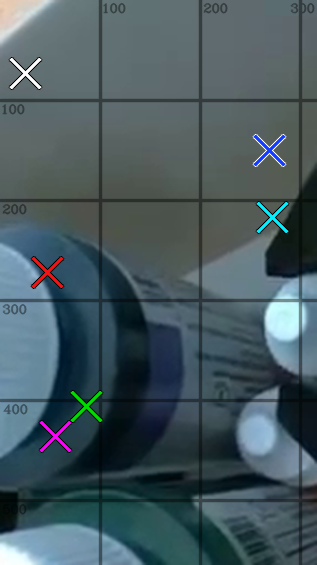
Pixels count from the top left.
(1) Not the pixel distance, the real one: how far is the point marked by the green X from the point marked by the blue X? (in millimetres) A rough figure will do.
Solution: 69mm.
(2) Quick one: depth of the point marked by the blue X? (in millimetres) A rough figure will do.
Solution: 131mm.
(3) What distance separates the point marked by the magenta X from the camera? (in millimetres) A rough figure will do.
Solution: 81mm.
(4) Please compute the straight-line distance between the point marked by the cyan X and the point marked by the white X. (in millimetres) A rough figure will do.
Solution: 69mm.
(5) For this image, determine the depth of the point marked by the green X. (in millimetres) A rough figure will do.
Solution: 81mm.
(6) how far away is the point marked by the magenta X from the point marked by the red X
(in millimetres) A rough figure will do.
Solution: 19mm.
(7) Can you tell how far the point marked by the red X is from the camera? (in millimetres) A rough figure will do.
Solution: 85mm.
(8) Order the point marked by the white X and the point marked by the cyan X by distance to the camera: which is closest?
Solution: The point marked by the white X.
